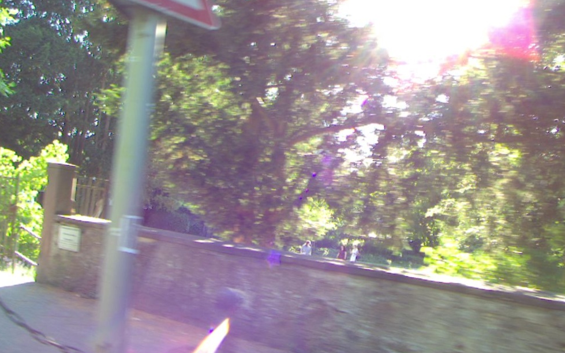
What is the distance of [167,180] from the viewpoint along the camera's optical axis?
27.0ft

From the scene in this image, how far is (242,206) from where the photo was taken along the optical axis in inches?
314

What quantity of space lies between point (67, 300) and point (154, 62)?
14.6 ft

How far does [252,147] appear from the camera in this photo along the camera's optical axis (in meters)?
7.50

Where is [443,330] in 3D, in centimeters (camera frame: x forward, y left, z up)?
(478, -138, -127)

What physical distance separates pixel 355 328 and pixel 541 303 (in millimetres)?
1615

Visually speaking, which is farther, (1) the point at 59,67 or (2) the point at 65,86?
(2) the point at 65,86

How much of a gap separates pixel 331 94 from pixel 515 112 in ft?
6.55

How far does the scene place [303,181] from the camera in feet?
29.7

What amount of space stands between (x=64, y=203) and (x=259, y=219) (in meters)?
2.75

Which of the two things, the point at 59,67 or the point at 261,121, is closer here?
the point at 261,121

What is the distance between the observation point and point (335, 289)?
535 centimetres

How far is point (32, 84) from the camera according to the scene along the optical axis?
23.5 m

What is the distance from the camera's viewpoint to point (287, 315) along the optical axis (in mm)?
5608

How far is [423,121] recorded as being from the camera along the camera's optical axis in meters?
5.77

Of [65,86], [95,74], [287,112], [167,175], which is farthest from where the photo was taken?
[95,74]

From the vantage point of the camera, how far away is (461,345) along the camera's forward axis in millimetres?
4650

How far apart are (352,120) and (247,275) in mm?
2023

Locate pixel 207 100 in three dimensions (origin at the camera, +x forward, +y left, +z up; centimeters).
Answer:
(896, 117, 113)

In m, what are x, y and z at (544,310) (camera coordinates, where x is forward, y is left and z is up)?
(4.37, -2.04, -1.00)

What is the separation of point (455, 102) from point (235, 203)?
3.39 m

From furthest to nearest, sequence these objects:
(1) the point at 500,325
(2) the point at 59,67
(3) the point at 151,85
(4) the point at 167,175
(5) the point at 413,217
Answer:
(2) the point at 59,67 → (4) the point at 167,175 → (5) the point at 413,217 → (1) the point at 500,325 → (3) the point at 151,85
